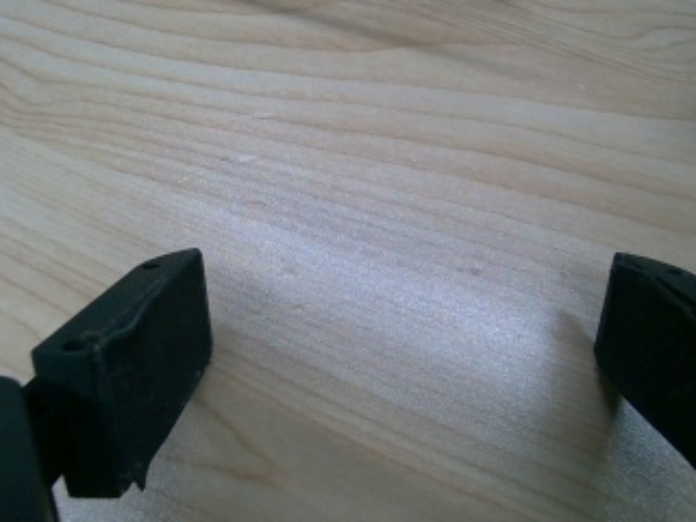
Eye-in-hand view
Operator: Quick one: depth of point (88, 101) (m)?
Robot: 0.135m
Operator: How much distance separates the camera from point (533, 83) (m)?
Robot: 0.134m
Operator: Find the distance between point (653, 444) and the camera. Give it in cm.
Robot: 9.1cm
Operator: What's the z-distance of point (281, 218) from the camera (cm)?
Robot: 11.6cm
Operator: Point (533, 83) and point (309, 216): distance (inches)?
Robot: 3.0in
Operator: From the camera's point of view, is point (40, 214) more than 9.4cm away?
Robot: yes
